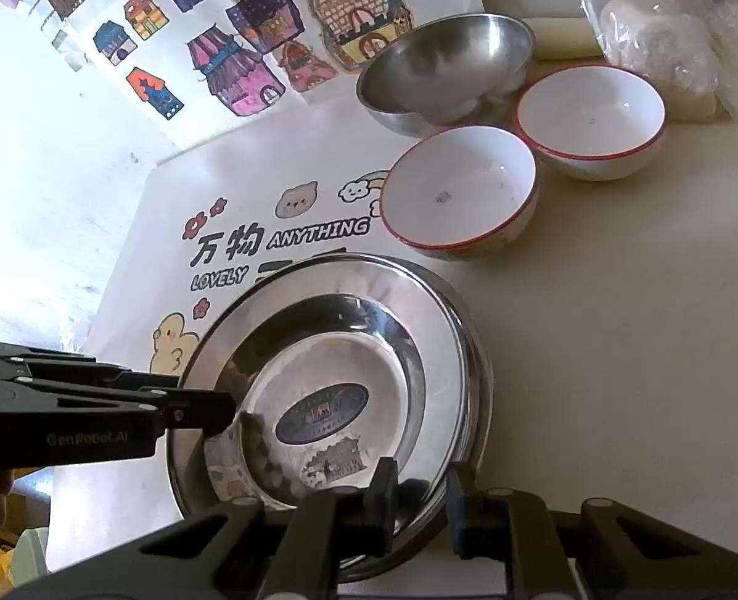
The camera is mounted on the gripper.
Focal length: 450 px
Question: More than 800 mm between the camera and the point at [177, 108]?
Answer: no

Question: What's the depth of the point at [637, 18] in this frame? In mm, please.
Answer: 191 mm

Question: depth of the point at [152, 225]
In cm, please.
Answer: 46.8 cm

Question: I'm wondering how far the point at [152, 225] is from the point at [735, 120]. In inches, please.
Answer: 21.2 in

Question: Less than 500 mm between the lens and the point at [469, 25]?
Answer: yes

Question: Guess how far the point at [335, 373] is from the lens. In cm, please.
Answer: 20.5 cm

